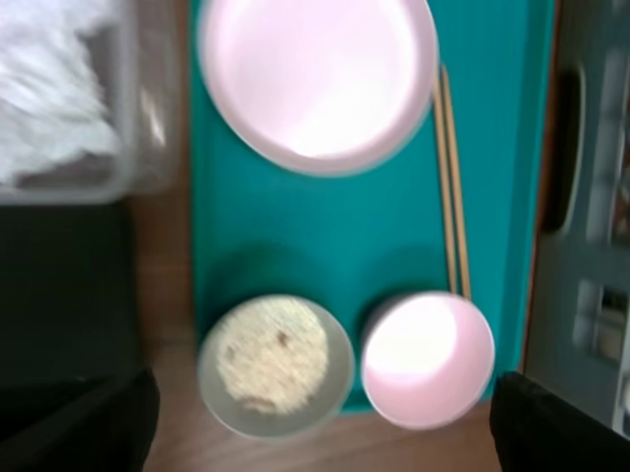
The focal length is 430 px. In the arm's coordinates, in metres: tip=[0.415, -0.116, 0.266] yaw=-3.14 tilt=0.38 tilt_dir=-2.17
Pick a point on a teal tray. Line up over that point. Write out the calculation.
Teal tray: at (332, 241)
Going straight down, the gripper lands at: (253, 230)
Error right in the picture ≈ 0.069 m
Error up in the picture ≈ -0.011 m
Picture right, in the arm's axes = (cos(yaw), sin(yaw)) = (cos(-3.14), sin(-3.14)) = (-1.000, -0.002)
Picture up, in the arm's axes = (-sin(yaw), cos(yaw)) = (0.002, -1.000)
Move = error right · picture right + error up · picture up = 0.069 · (-1.000, -0.002) + (-0.011) · (0.002, -1.000) = (-0.069, 0.011) m
Target = tip + move = (0.415, -0.116) + (-0.069, 0.011) = (0.346, -0.105) m
Length of the move = √((-0.069)² + 0.011²) = 0.070 m
Already lined up (within 0.02 m)? 0.070 ≥ 0.02, so no
